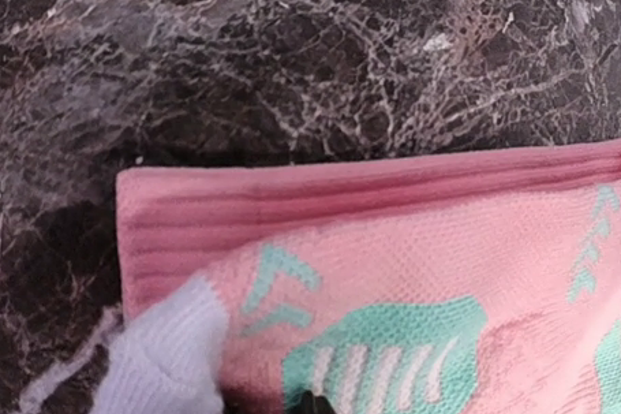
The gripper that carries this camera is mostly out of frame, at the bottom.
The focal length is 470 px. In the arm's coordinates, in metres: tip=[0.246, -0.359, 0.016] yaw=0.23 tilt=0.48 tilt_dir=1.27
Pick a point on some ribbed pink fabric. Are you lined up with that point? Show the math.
Ribbed pink fabric: pixel (498, 228)
Spot straight below the gripper: (268, 412)
Offset right in the picture ≈ 0.059 m
Offset up in the picture ≈ 0.036 m
Picture right, in the arm's axes = (cos(yaw), sin(yaw)) = (cos(0.23), sin(0.23)) = (0.974, 0.228)
Picture up, in the arm's axes = (-sin(yaw), cos(yaw)) = (-0.228, 0.974)
Move = offset right * picture right + offset up * picture up = 0.059 * (0.974, 0.228) + 0.036 * (-0.228, 0.974) = (0.049, 0.049) m
New position = tip + move = (0.246, -0.359) + (0.049, 0.049) = (0.295, -0.310) m
Length of the move = sqrt(0.049^2 + 0.049^2) = 0.069 m
Lined up (within 0.02 m)? 0.069 >= 0.02, so no
